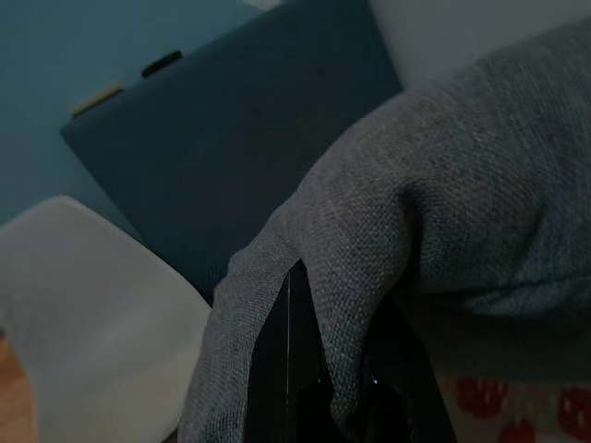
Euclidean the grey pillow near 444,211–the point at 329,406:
4.2 centimetres
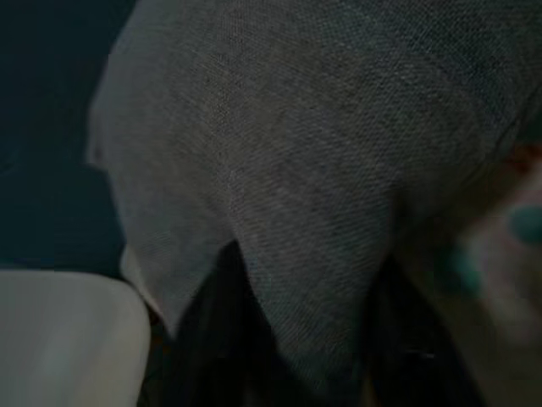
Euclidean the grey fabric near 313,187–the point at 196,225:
5.9 centimetres
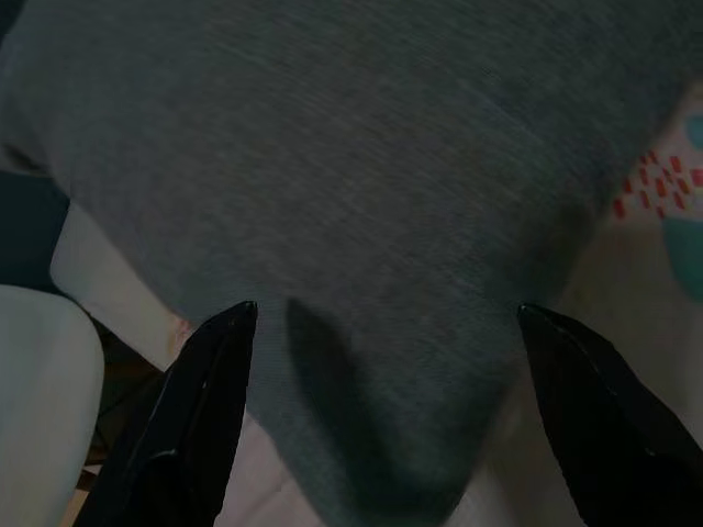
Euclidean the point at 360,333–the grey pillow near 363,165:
4.5 centimetres
